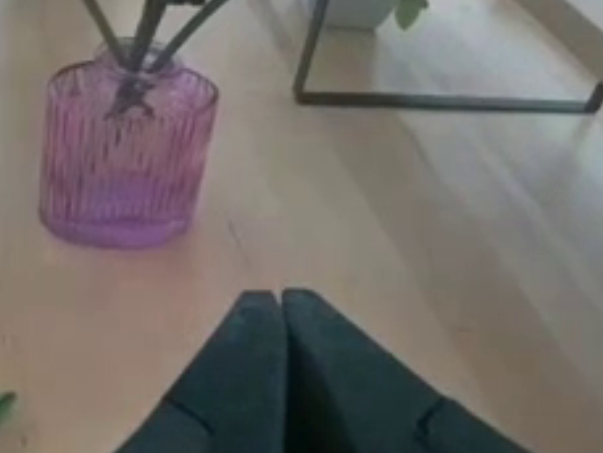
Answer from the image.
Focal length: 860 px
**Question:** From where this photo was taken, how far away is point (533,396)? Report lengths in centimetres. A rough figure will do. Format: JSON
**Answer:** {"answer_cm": 35}

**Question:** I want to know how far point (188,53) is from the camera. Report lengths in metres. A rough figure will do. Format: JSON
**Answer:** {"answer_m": 0.50}

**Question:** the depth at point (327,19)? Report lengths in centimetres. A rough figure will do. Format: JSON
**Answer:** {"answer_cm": 55}

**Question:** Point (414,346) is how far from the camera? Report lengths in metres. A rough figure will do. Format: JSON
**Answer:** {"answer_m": 0.35}

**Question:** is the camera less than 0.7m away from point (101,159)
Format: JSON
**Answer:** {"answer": true}

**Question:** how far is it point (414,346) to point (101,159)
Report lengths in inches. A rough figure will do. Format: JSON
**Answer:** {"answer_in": 6}

